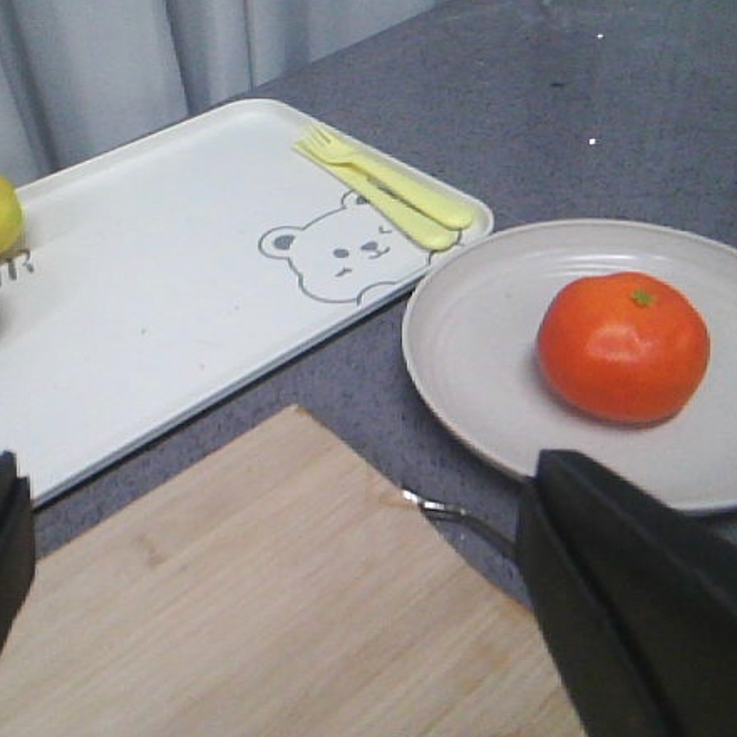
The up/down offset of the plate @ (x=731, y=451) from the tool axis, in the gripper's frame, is 4.4 inches down.
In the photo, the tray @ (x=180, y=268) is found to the left of the gripper.
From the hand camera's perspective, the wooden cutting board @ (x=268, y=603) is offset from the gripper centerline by 5.5 inches down.
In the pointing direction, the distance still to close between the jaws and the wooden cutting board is 6.2 inches.
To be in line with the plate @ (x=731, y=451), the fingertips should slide 8.1 inches right.
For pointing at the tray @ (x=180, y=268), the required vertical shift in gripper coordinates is down.
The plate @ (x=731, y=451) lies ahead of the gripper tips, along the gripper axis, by 8.8 inches.
